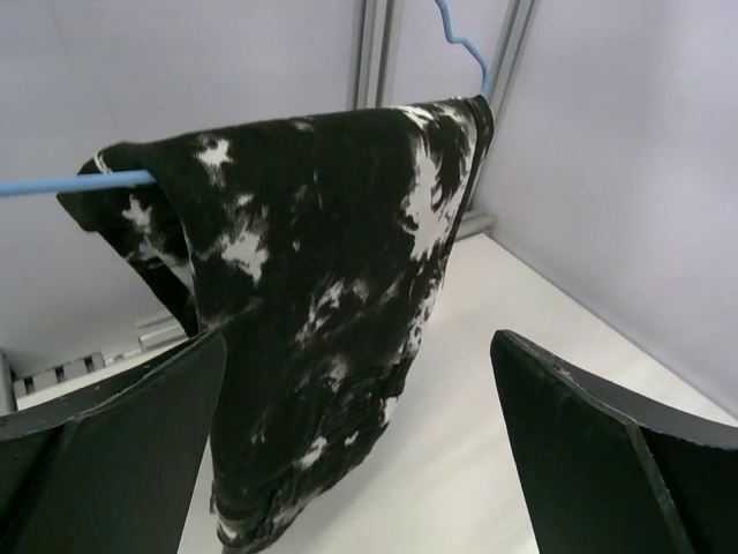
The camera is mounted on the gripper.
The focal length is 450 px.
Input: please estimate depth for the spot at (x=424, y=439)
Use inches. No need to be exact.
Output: 19 inches.
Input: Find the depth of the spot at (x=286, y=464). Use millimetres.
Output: 261 millimetres.
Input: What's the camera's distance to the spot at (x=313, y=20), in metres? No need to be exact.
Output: 0.47 metres.
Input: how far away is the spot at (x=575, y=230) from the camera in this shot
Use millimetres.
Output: 698 millimetres.
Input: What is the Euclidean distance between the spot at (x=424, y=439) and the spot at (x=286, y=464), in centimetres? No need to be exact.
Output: 26 centimetres.
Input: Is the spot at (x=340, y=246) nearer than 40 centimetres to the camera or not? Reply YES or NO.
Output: YES.
